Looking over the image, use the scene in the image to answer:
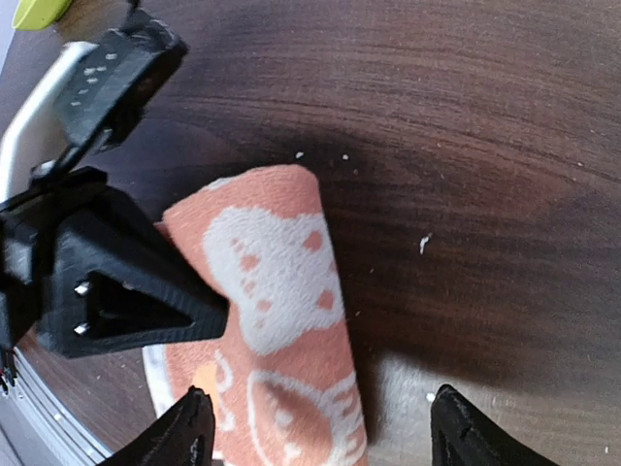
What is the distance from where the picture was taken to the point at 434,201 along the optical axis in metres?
0.12

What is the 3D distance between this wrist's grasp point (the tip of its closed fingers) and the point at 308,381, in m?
0.01

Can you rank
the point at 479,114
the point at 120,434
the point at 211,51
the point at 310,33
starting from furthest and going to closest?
1. the point at 120,434
2. the point at 211,51
3. the point at 310,33
4. the point at 479,114

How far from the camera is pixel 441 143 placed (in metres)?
0.12

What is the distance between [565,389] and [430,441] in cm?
6.6

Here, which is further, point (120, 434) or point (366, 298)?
point (120, 434)

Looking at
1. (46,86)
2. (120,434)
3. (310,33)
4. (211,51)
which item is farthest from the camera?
(120,434)

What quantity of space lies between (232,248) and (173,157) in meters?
0.10

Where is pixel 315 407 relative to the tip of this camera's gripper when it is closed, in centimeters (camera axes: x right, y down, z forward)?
(-0.1, 0.6, 1.0)

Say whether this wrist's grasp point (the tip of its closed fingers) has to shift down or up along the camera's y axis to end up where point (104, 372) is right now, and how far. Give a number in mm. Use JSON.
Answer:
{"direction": "down", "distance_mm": 58}

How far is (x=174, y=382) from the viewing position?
150 mm

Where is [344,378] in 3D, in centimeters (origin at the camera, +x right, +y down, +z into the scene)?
(1.0, 5.2, 10.8)

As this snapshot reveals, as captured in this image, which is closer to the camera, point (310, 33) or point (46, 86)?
point (46, 86)

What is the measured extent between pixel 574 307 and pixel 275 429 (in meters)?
0.13

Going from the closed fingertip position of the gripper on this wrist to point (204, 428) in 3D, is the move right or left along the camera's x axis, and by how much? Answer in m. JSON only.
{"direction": "left", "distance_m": 0.037}

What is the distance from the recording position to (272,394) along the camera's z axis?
4.02 inches

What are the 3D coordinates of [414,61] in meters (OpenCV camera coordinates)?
(0.043, -0.074, 0.127)

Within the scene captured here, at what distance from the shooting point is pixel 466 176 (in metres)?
0.12

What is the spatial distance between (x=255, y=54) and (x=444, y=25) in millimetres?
96

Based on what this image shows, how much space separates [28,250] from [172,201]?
99 millimetres

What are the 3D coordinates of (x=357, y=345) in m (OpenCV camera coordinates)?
(0.018, 0.050, 0.137)

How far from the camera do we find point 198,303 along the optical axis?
0.13 m

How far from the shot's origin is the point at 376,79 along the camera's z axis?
13.3 cm

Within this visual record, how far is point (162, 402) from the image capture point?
5.99 inches

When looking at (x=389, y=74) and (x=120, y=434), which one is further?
(x=120, y=434)

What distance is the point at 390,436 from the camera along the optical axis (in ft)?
0.43

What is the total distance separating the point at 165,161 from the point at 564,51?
8.47 inches
